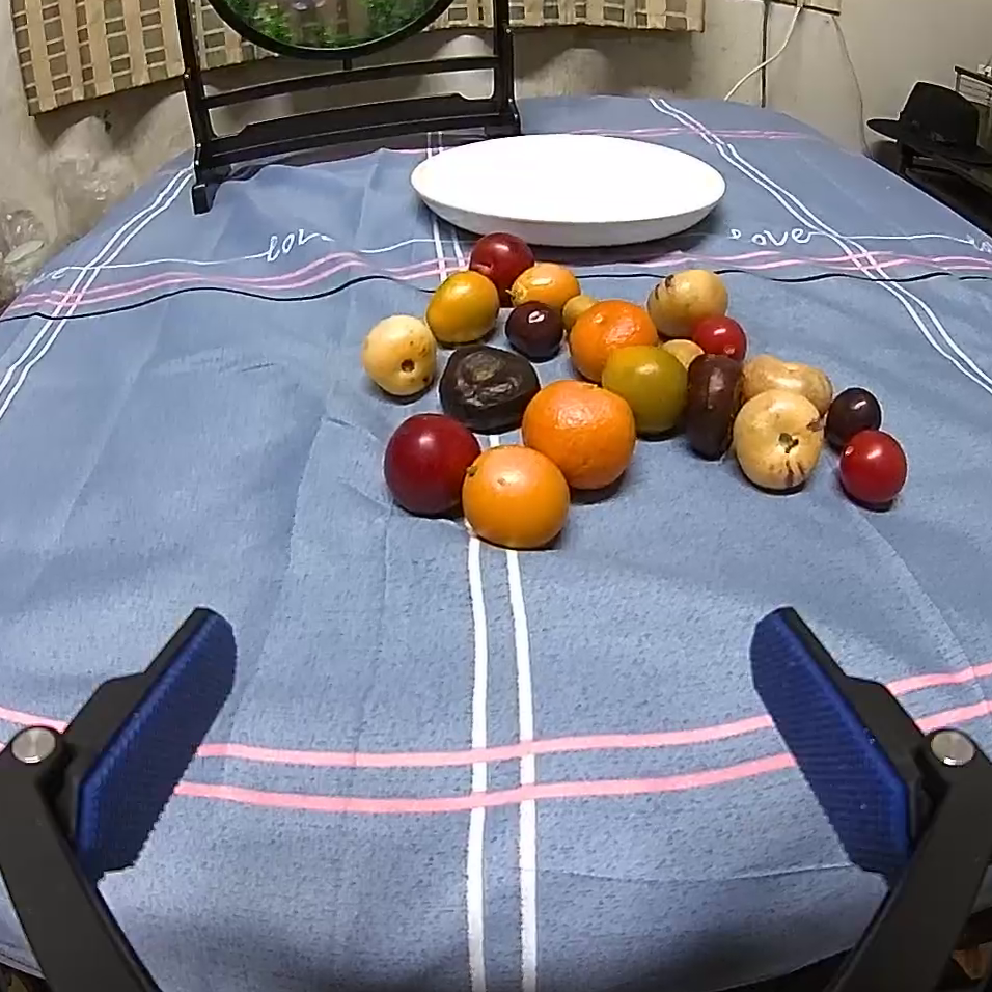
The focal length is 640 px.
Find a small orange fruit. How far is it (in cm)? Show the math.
Pixel: (607, 326)
Endpoints: (572, 357), (645, 312)
Span in the image = √((645 - 572)² + (357 - 312)²) = 86 px
Actual span ≈ 4.3 cm
Depth = focal length × actual span / span in the image = 640 × 4.3 / 86 = 32.0 cm
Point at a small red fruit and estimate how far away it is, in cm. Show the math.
Pixel: (429, 452)
Endpoints: (408, 509), (446, 416)
Span in the image = √((446 - 408)² + (509 - 416)²) = 100 px
Actual span ≈ 3.9 cm
Depth = focal length × actual span / span in the image = 640 × 3.9 / 100 = 25.0 cm
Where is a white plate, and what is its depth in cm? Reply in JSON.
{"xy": [544, 186], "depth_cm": 53.9}
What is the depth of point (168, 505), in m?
0.259
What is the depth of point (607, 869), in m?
0.131
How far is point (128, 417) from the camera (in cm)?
31.0
